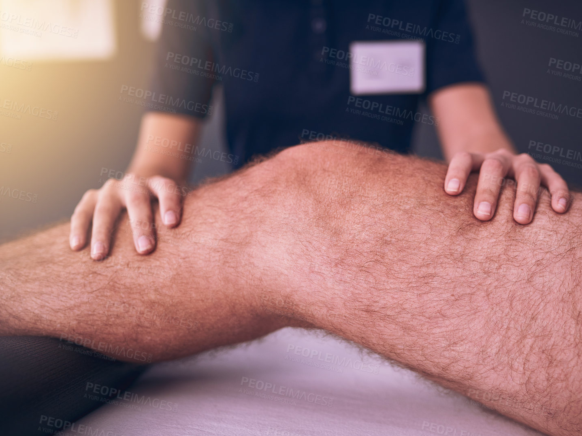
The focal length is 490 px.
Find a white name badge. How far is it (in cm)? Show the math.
Position in the image: (387, 67)
Edge pixels: (350, 68), (424, 66)
Span in pixels = √((424 - 350)² + (68 - 66)²) = 74 px
Real span ≈ 8.3 cm
Depth = focal length × real span / span in pixels = 490 × 8.3 / 74 = 55.0 cm
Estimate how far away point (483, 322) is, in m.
0.25
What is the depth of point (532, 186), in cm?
26.9
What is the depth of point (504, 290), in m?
0.25
